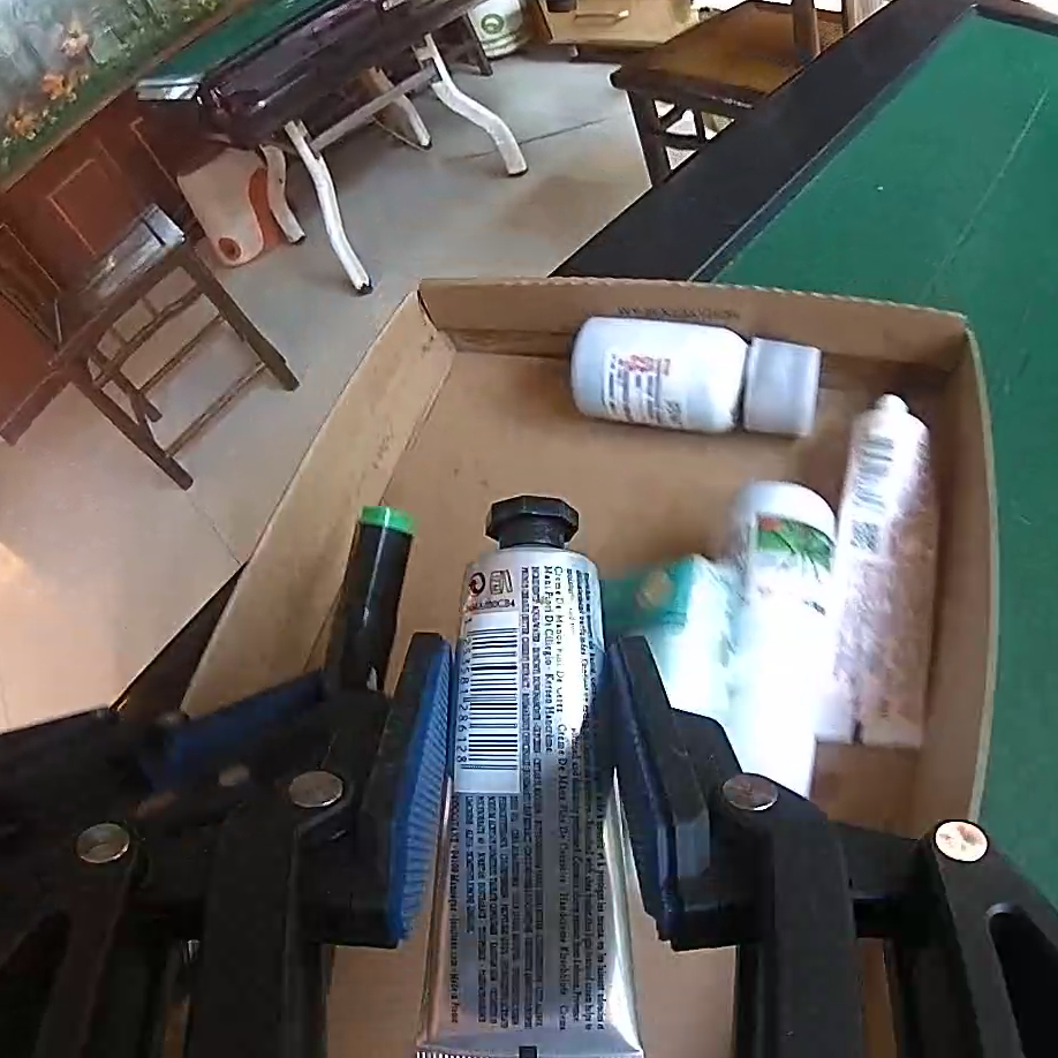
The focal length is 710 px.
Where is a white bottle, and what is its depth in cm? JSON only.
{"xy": [677, 376], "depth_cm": 20.8}
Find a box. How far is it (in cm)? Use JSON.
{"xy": [459, 412], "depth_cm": 26.3}
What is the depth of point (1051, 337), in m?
0.21
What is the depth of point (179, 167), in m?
2.25
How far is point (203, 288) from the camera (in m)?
1.42
